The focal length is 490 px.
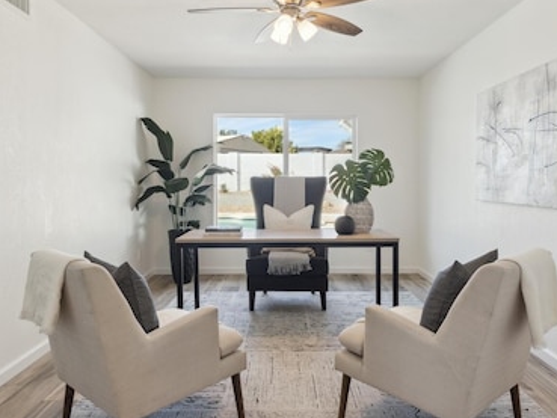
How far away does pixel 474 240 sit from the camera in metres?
4.23

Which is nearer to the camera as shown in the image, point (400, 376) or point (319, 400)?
point (400, 376)

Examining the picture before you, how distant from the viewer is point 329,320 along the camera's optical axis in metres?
3.95

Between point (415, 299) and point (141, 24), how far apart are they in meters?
3.41

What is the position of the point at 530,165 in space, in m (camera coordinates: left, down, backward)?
(-1.65, -0.29, -3.15)

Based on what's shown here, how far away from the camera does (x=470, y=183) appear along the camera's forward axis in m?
4.30

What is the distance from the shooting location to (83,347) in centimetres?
194

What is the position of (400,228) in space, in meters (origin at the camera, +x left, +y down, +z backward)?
(-1.48, 0.23, -5.92)

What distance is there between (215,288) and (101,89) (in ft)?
7.45

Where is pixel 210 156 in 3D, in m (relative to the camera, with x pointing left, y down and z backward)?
(0.82, -0.65, -5.93)

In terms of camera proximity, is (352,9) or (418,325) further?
(352,9)

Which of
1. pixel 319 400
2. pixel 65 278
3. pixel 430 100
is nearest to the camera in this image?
pixel 65 278

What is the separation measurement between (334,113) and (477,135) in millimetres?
2157

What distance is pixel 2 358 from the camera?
2840 millimetres

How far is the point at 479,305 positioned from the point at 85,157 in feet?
10.5

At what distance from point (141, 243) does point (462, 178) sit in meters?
3.45

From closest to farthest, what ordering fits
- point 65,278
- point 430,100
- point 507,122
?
point 65,278
point 507,122
point 430,100

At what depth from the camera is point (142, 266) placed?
5.57 meters

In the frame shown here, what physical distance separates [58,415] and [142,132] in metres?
3.59

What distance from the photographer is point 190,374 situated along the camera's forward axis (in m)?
2.12

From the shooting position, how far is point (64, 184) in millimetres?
3542

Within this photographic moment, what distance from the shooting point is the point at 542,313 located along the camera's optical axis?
1925 mm

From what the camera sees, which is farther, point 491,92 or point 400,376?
point 491,92
